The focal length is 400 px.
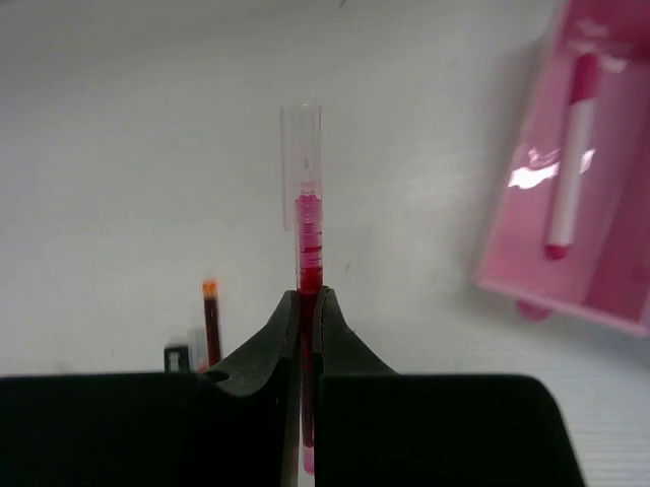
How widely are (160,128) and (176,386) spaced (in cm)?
33.9

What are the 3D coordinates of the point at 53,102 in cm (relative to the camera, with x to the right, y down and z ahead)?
(-24.9, -13.0, 36.0)

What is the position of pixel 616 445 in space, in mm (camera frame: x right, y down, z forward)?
(173, 119, 237)

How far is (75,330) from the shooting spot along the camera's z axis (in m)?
0.342

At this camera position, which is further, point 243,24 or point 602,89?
point 243,24

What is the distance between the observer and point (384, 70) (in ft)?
0.930

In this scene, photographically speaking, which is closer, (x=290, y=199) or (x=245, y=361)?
(x=245, y=361)

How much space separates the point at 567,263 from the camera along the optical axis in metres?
0.243

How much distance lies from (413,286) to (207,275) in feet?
0.514

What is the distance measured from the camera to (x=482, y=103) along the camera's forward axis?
265 mm

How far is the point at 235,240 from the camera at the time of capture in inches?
12.08

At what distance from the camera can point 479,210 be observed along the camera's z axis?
0.861 feet

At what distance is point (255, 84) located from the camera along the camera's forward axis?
1.012 ft

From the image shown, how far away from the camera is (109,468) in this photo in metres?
0.029

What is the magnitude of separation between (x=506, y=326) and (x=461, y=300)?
3.1 centimetres

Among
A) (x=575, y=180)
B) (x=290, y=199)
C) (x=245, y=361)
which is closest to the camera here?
(x=245, y=361)

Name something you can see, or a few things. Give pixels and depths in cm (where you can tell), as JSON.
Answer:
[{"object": "pink-and-white pen", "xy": [569, 152], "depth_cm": 24.3}, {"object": "pink bin", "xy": [609, 244], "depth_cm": 23.2}, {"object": "pink pen", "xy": [308, 238]}]

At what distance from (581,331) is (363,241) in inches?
5.80
